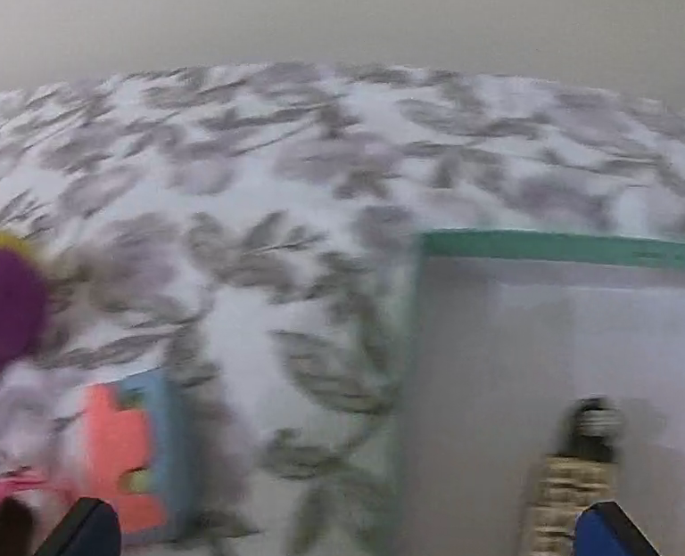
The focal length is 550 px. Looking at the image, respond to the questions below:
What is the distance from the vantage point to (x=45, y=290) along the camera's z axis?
9.93 inches

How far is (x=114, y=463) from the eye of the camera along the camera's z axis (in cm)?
19.0

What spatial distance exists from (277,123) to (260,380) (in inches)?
7.44

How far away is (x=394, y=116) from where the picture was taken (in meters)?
0.339

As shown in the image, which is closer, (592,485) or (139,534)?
(592,485)

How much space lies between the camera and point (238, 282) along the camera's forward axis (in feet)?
0.865

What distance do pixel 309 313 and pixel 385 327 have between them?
3.6 cm

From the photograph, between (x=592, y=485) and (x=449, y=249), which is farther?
(x=449, y=249)

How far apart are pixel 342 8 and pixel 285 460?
13.18 inches

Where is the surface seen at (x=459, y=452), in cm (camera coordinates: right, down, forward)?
(4.4, 6.4, 19.4)

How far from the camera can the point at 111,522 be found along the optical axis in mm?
93

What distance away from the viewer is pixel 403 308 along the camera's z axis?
0.243 m

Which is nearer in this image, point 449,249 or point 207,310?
point 449,249

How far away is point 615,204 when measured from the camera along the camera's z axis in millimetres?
260

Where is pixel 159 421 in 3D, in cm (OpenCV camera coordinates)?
(-7.2, 5.5, 20.2)

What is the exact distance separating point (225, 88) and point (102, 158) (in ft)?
0.342

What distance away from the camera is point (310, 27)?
0.406m
